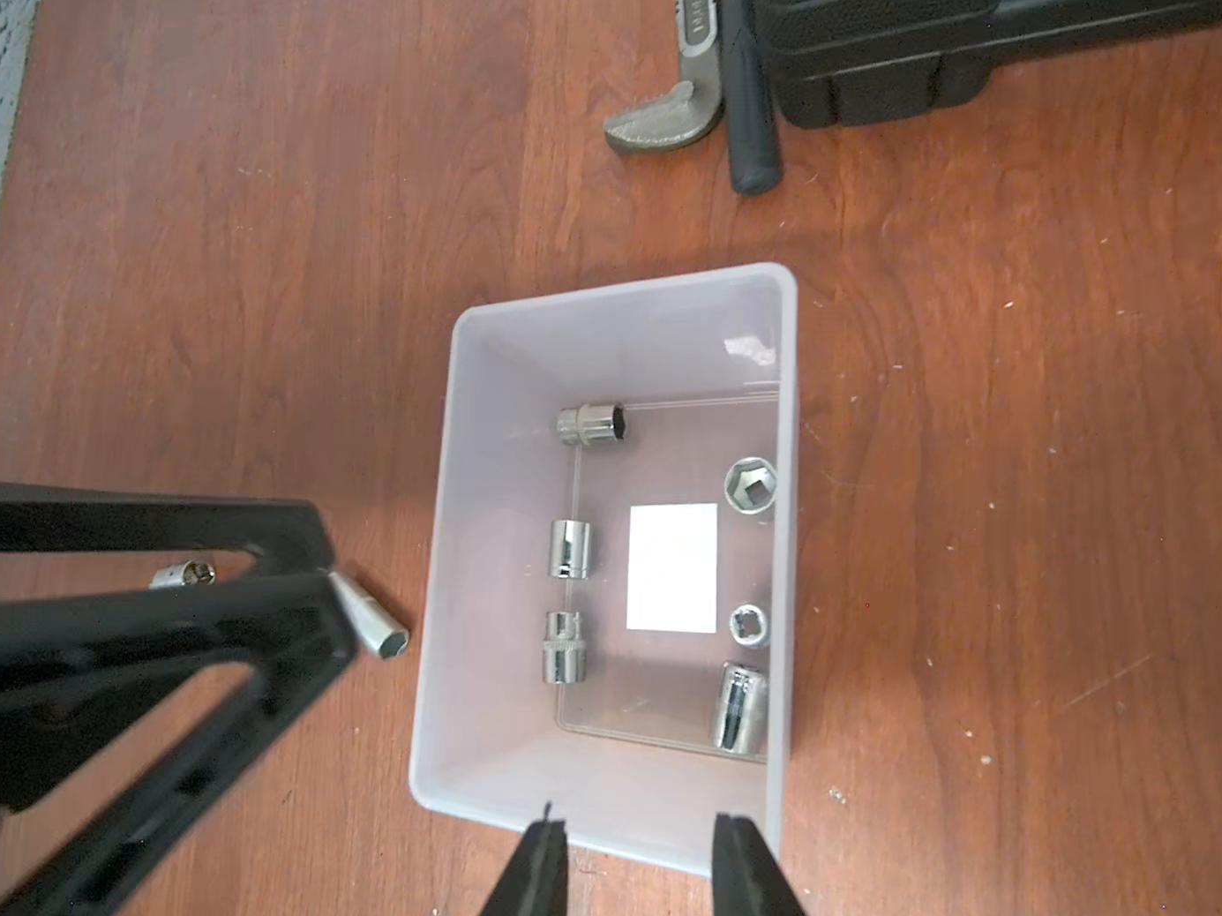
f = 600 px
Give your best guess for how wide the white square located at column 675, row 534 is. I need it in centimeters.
About 3.5 centimeters
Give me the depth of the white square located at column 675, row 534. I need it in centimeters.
About 22.9 centimeters
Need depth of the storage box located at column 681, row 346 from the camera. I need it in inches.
About 7.8 inches
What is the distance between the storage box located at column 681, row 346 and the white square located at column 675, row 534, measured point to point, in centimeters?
About 6.7 centimeters
